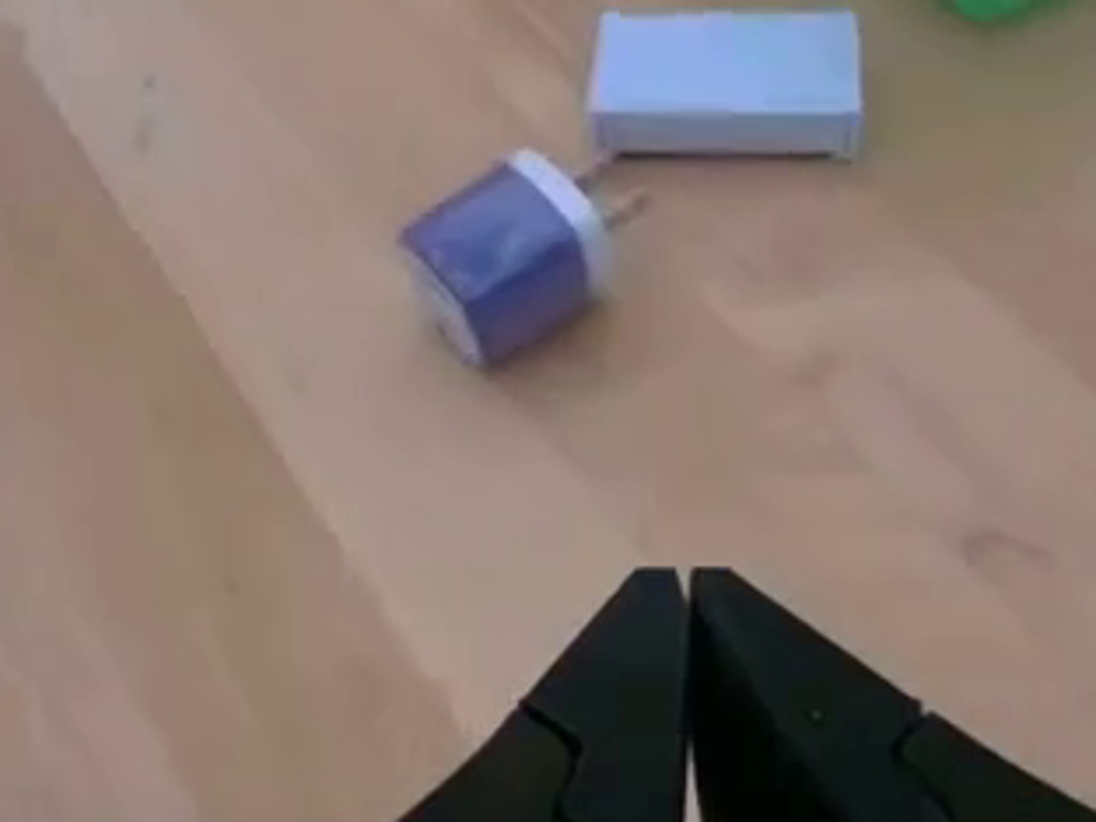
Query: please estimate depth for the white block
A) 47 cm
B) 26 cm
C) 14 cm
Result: B
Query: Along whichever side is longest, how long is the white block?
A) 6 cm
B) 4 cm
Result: A
